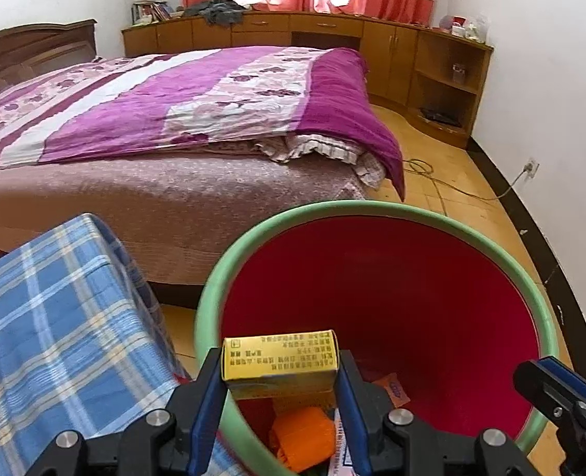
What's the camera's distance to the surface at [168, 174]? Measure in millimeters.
595mm

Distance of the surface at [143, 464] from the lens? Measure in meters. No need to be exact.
0.05m

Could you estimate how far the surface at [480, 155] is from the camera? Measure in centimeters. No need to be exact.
177cm

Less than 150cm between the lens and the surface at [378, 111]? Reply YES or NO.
NO

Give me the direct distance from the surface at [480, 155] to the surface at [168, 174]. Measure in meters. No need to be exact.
1.92m

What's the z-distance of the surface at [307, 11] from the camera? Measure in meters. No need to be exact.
2.29m

